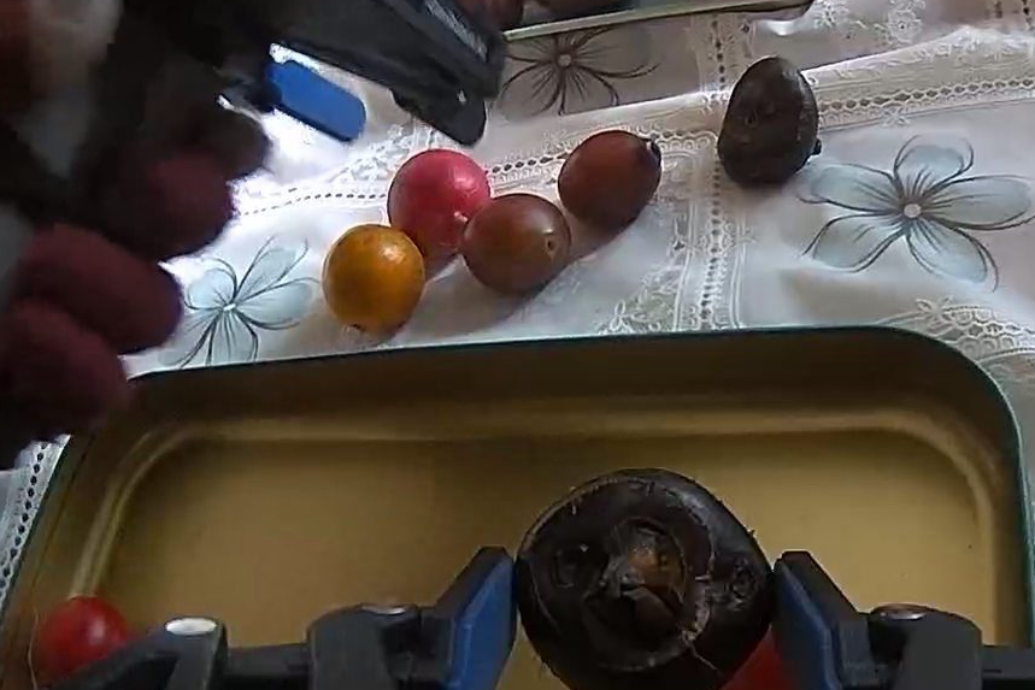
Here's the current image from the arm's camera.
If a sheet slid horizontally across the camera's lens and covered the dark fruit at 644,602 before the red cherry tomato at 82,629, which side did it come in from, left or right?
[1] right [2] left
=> 1
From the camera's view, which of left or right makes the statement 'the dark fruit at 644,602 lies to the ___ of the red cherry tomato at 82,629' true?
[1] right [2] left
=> 1
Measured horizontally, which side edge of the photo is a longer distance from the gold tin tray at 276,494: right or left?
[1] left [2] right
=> 2
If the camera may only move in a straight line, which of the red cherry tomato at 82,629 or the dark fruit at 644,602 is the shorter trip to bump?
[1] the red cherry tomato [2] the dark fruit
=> 2
